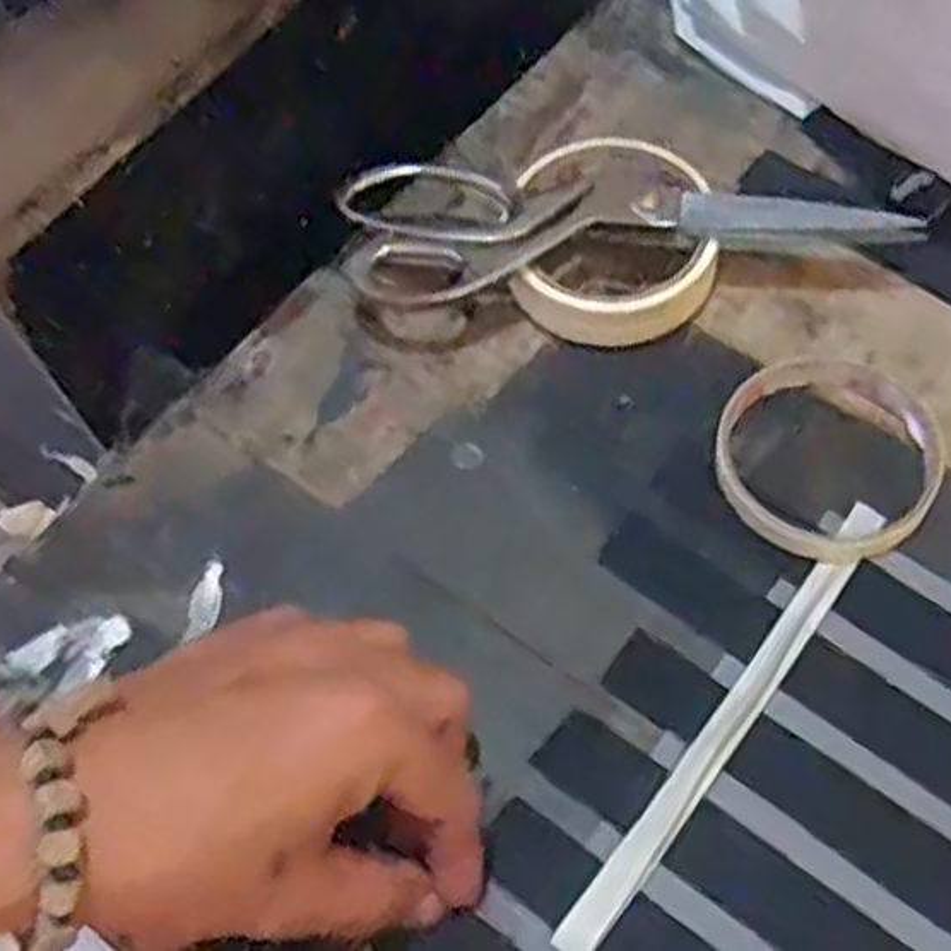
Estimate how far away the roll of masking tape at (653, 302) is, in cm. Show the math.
Opposite edges: (509, 280), (714, 280)
True size ≈ 8.5 cm
Size in pixels = 714 - 509 = 205 px
Focal length ≈ 1170 px
Depth = focal length × true size / size in pixels = 1170 × 8.5 / 205 = 48.5 cm
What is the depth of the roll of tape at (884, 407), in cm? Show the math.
Opposite edges: (714, 460), (945, 460)
True size ≈ 8.7 cm
Size in pixels = 945 - 714 = 231 px
Depth = focal length × true size / size in pixels = 1170 × 8.7 / 231 = 44.1 cm
